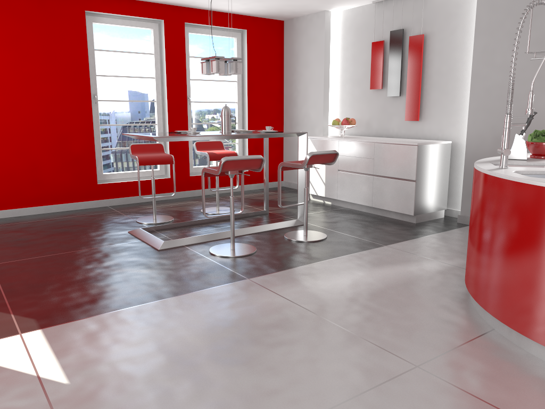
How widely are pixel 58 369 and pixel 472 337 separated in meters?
2.13

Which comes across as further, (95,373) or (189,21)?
(189,21)

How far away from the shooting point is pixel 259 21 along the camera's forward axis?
708cm

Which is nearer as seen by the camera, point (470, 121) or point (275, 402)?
point (275, 402)

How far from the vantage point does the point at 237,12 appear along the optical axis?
6.73m

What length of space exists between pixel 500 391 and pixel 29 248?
3.87 m

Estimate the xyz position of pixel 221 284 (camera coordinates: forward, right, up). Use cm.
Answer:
(336, -37, -57)

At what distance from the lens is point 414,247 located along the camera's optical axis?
4.27 metres

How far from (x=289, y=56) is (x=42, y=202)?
4.12 meters

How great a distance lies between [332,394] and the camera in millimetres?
2054

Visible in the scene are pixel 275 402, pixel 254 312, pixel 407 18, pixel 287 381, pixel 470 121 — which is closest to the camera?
pixel 275 402

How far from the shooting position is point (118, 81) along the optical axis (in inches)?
242

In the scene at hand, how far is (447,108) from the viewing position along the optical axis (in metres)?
5.44

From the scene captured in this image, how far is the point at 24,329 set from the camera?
2662 mm

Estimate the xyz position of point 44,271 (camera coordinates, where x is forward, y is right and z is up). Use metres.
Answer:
(3.64, -1.76, -0.52)

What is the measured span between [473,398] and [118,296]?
2210 millimetres

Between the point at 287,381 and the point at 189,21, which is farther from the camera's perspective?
the point at 189,21

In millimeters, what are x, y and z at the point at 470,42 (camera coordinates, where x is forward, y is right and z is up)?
(5124, 2152, 1754)

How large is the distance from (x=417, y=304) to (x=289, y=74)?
514cm

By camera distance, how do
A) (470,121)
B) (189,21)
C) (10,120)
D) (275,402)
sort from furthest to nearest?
1. (189,21)
2. (10,120)
3. (470,121)
4. (275,402)

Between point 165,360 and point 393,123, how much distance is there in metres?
4.67

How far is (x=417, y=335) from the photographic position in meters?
2.59

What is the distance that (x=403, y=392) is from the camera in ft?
6.77
